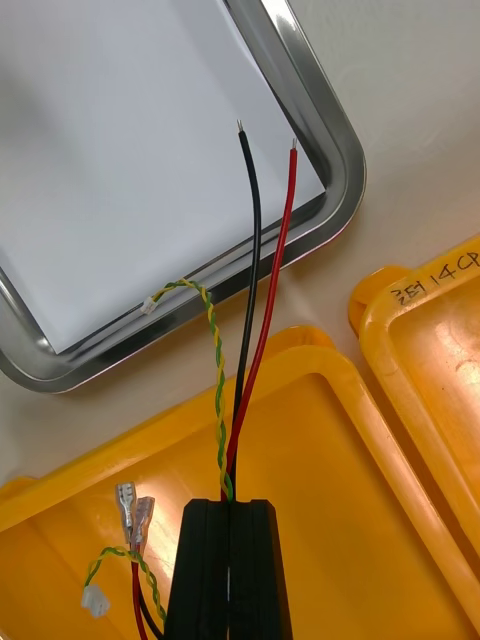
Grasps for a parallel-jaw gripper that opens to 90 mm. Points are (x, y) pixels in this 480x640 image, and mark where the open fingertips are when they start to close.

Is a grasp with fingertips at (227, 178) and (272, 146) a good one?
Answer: Yes

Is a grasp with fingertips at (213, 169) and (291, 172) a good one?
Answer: Yes

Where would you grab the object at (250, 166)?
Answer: [[229, 176], [274, 164]]

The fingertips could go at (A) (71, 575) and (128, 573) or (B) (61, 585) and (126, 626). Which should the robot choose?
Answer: A

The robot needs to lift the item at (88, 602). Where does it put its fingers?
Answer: [[76, 572], [124, 575]]

